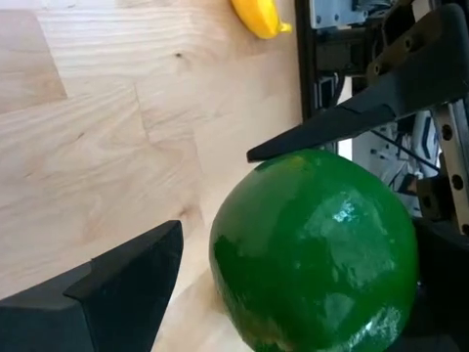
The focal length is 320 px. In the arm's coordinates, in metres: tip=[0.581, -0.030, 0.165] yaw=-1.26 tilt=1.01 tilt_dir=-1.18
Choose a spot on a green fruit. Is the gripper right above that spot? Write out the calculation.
Green fruit: at (315, 257)
Spot straight below the gripper: (61, 173)
Error right in the picture: about -0.023 m, ignoring height (the point only appears right of the landing spot because of the viewpoint)
Error up in the picture: about 0.009 m, ignoring height (the point only appears below the landing spot because of the viewpoint)
Picture right, in the arm's axes = (cos(yaw), sin(yaw)) = (cos(-1.26), sin(-1.26)) = (0.306, -0.952)
Picture up, in the arm's axes = (-sin(yaw), cos(yaw)) = (0.952, 0.306)
Move = error right * picture right + error up * picture up = -0.023 * (0.306, -0.952) + 0.009 * (0.952, 0.306) = (0.002, 0.025) m
Goal = tip + move = (0.581, -0.030) + (0.002, 0.025) = (0.583, -0.005) m
Distance to move = sqrt(0.002^2 + 0.025^2) = 0.025 m
Lined up (within 0.02 m)? 0.025 >= 0.02, so no
